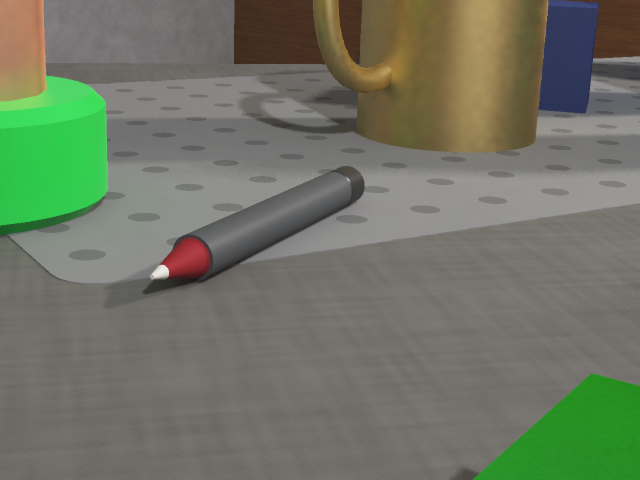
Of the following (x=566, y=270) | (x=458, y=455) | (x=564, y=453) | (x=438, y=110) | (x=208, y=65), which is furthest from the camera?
(x=208, y=65)

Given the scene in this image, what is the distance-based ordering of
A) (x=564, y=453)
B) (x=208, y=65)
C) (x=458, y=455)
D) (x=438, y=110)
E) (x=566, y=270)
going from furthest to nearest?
(x=208, y=65), (x=438, y=110), (x=566, y=270), (x=458, y=455), (x=564, y=453)

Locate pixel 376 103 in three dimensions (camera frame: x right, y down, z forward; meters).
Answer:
(0.023, -0.056, 0.446)

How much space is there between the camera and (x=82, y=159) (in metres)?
0.32

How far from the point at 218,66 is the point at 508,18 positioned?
0.27m

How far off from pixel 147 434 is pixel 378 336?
0.07 metres

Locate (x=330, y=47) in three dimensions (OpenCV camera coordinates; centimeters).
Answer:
(0.4, -7.4, 41.4)

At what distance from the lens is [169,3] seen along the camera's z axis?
3.98m

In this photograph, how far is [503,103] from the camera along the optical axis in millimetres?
433

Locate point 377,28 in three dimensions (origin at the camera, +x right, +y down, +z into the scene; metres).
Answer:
(0.023, -0.086, 0.439)

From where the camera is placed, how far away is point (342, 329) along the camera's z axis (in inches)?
9.62

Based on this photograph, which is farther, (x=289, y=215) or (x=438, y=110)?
(x=438, y=110)

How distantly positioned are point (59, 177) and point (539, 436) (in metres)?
0.21

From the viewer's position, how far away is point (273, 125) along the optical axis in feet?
1.56

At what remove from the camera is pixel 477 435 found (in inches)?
7.73

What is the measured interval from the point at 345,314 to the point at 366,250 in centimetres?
5.2

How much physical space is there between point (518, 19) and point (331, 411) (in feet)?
0.86

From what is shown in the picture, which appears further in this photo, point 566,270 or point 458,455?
point 566,270

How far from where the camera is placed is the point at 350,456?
0.613 feet

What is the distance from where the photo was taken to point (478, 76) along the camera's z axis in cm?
42.6

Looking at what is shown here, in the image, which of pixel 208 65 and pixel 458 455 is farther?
pixel 208 65

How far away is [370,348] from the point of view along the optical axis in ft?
0.77

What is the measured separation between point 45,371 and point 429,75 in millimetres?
250
